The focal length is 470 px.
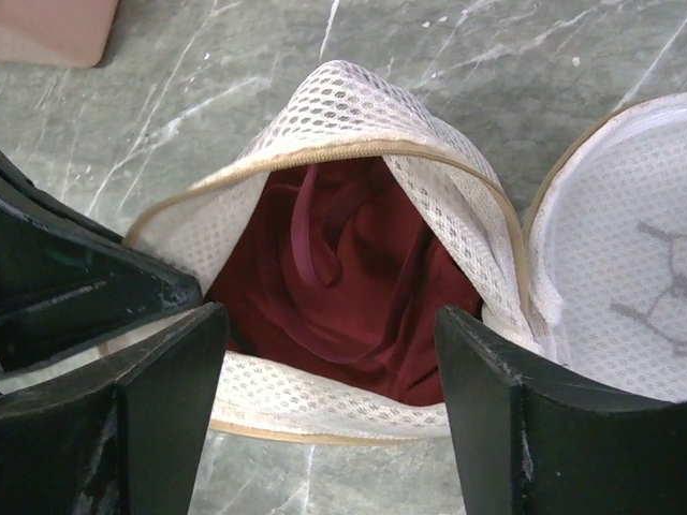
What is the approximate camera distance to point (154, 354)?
98 millimetres

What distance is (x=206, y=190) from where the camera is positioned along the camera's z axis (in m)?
0.178

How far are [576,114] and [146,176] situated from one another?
0.308m

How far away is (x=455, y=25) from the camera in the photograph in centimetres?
28.2

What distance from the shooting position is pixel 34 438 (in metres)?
0.059

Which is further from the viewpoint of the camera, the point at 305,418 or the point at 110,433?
the point at 305,418

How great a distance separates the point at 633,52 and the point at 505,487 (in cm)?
25.0

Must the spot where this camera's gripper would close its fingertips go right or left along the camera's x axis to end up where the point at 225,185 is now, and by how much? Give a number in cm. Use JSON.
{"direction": "left", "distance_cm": 3.9}

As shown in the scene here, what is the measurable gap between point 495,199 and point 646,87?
0.135 m

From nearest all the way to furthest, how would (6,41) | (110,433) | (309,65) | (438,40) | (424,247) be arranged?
(110,433) < (424,247) < (438,40) < (309,65) < (6,41)

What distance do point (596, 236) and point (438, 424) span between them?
0.136 meters

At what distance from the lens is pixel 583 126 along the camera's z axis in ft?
0.809

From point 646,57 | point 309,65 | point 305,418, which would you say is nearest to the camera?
point 305,418

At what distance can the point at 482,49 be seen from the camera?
274 millimetres

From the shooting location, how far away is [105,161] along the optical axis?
391 millimetres

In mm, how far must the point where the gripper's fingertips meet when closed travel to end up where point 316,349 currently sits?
66

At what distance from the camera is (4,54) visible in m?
0.425

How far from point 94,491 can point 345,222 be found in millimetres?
157

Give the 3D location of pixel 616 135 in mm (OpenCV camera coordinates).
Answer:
(141, -63, 237)

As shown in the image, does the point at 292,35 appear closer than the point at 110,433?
No

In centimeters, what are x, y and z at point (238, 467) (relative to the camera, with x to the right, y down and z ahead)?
(-6.9, 13.7, 30.5)

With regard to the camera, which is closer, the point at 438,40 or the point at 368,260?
the point at 368,260

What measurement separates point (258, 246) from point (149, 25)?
0.284 meters

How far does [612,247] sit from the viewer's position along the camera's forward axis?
0.769 feet

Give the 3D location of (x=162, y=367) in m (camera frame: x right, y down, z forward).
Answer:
(-0.038, 0.023, 0.099)

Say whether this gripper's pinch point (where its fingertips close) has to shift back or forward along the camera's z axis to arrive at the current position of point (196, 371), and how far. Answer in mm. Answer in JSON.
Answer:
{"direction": "back", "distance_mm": 29}

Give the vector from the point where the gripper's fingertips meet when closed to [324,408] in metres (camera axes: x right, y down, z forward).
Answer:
(-0.003, 0.040, 0.030)
